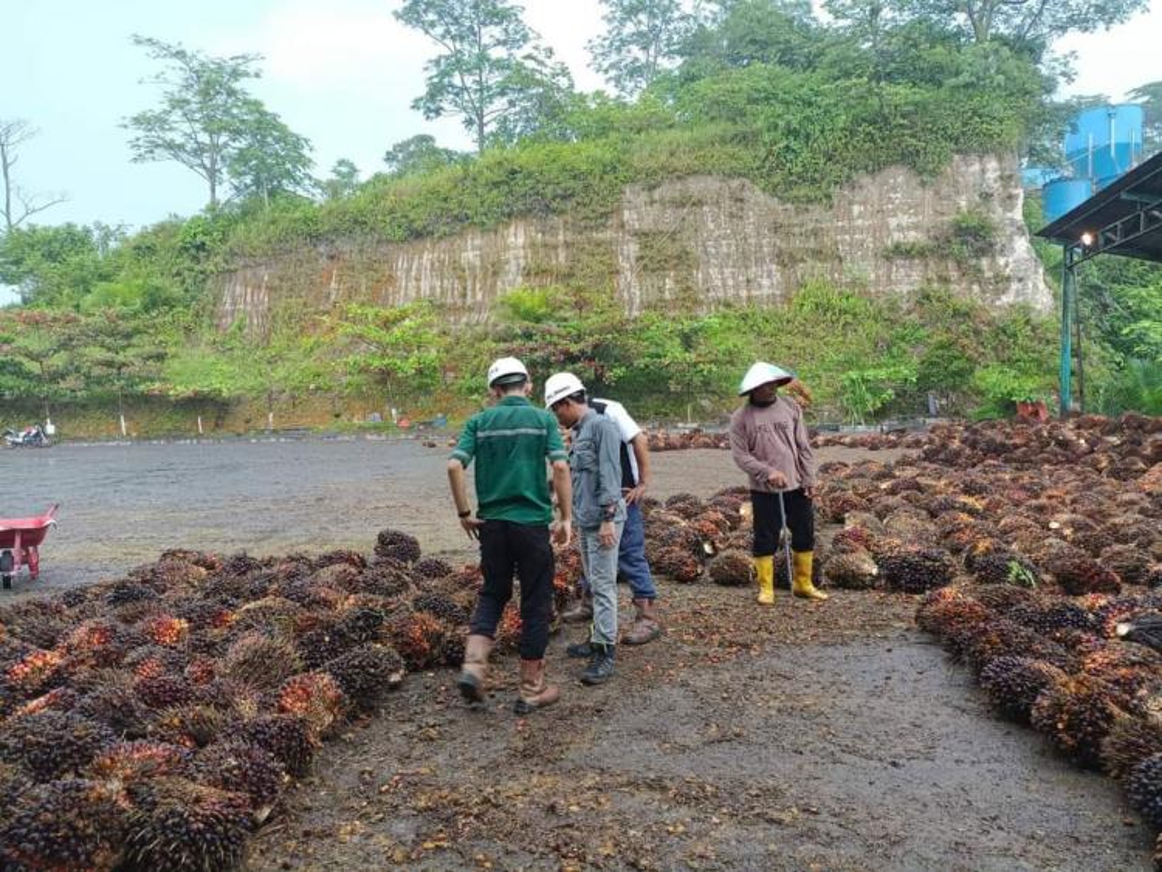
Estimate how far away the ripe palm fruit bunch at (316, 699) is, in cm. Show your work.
Opposite edges: (286, 681), (344, 718)
Actual size ≈ 30.6 cm
Apparent size = √((344 − 286)² + (718 − 681)²) = 69 px
Focal length ≈ 840 px
Distance from the camera = focal length × actual size / apparent size = 840 × 30.6 / 69 = 372.5 cm
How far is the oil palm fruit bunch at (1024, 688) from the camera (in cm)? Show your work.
Opposite edges: (1040, 660), (1001, 715)
Actual size ≈ 30.4 cm
Apparent size = √((1040 − 1001)² + (715 − 660)²) = 67 px
Distance from the camera = focal length × actual size / apparent size = 840 × 30.4 / 67 = 381.1 cm
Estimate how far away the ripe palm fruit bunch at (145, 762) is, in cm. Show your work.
Opposite edges: (87, 774), (188, 748)
Actual size ≈ 36.4 cm
Apparent size = √((188 − 87)² + (774 − 748)²) = 104 px
Distance from the camera = focal length × actual size / apparent size = 840 × 36.4 / 104 = 294.0 cm
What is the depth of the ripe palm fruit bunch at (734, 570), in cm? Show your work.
Opposite edges: (708, 569), (754, 569)
Actual size ≈ 36.2 cm
Apparent size = 754 − 708 = 46 px
Distance from the camera = focal length × actual size / apparent size = 840 × 36.2 / 46 = 661.0 cm
